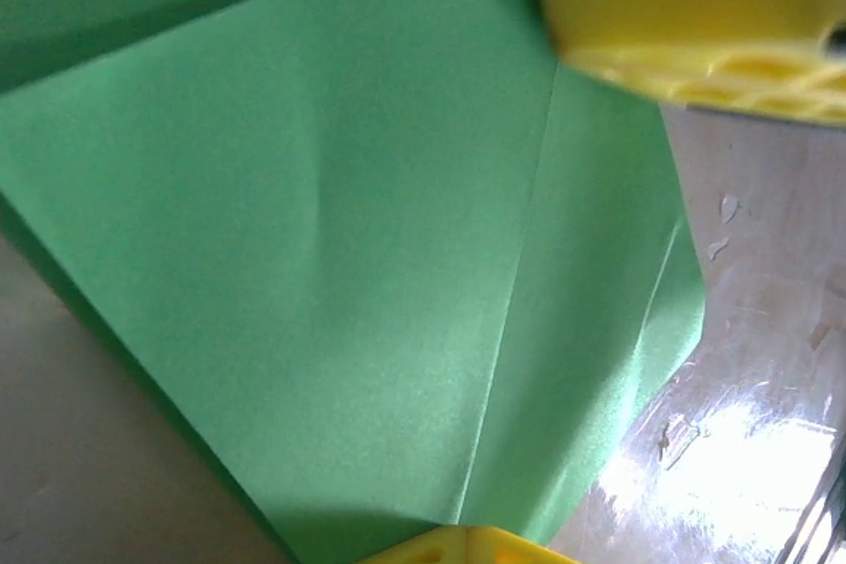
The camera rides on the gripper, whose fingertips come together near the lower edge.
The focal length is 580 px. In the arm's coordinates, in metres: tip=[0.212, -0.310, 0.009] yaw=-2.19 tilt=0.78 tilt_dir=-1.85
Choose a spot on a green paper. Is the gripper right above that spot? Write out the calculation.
Green paper: pixel (379, 240)
Spot straight below the gripper: (457, 553)
Error right in the image ≈ -0.014 m
Error up in the image ≈ 0.050 m
Image right, in the arm's axes = (cos(yaw), sin(yaw)) = (cos(-2.19), sin(-2.19)) = (-0.580, -0.814)
Image up, in the arm's axes = (-sin(yaw), cos(yaw)) = (0.814, -0.580)
Move = error right × image right + error up × image up = -0.014 × (-0.580, -0.814) + 0.050 × (0.814, -0.580) = (0.049, -0.018) m
New position = tip + move = (0.212, -0.310) + (0.049, -0.018) = (0.261, -0.328) m
Distance to move = √(0.049² + (-0.018)²) = 0.052 m
Lined up (within 0.02 m)? 0.052 ≥ 0.02, so no
